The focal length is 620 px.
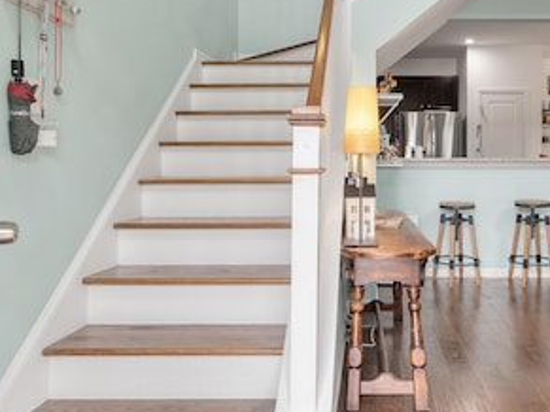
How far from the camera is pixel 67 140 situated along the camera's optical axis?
2.73 metres

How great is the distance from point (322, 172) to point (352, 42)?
8.04 ft

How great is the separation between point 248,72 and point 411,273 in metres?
2.23

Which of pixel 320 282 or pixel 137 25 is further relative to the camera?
pixel 137 25

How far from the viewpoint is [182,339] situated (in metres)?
2.56

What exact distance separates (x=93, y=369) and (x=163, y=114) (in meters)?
1.72

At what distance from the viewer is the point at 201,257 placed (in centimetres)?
306

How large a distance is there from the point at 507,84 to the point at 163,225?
7.14 metres

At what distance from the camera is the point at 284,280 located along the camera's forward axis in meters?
2.63

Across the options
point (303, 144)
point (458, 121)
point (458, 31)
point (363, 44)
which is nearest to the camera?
point (303, 144)

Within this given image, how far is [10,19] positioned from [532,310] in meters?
3.87

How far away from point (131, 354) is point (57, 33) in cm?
128

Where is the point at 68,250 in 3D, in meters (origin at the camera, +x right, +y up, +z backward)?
(-0.83, -0.17, -2.76)

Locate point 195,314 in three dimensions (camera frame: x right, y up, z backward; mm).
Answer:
(-317, -451, -2741)

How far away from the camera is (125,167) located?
10.8 feet

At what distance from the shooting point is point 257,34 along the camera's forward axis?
588 cm

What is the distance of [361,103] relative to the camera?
2865 mm

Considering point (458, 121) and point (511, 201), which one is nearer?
point (511, 201)

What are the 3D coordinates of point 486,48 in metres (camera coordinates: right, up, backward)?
(3.12, 2.33, -8.66)

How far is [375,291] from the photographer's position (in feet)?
15.7

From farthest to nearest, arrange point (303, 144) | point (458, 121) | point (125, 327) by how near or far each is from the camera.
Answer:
1. point (458, 121)
2. point (125, 327)
3. point (303, 144)

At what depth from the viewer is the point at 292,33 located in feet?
19.2

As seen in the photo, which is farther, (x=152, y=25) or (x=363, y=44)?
(x=363, y=44)
